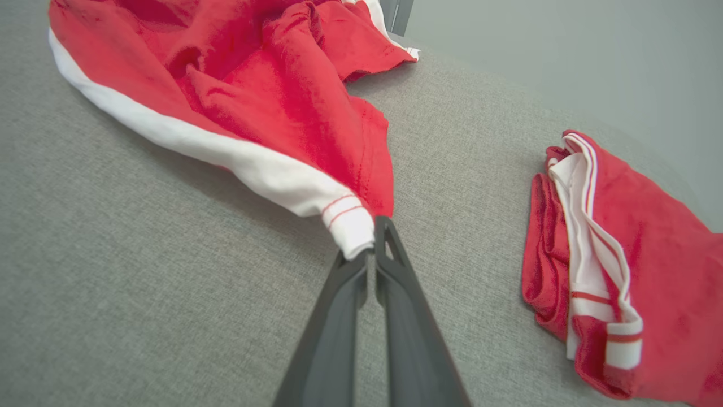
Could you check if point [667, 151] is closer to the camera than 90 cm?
yes
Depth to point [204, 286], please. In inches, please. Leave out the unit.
5.2
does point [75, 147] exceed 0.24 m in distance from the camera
no
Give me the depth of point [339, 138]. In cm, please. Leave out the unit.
15.8
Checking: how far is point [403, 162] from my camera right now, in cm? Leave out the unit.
19.1
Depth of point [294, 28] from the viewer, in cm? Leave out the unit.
19.4
